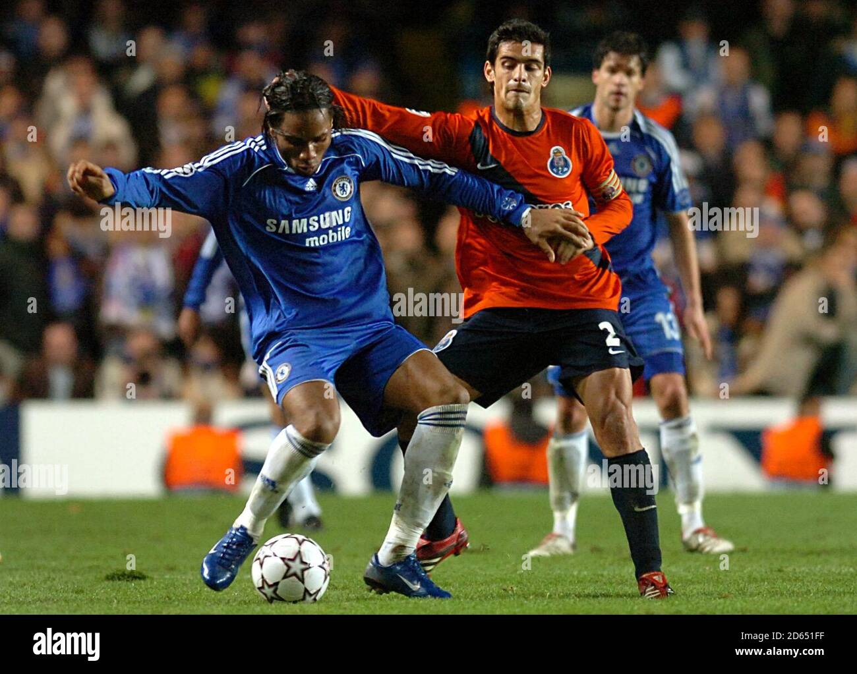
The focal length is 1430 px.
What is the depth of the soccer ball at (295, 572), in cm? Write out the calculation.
Edges: (250, 569), (331, 569)
Real span ≈ 34.6 cm
Span in the image = 331 - 250 = 81 px
Distance = focal length × real span / span in the image = 1430 × 34.6 / 81 = 610.8 cm
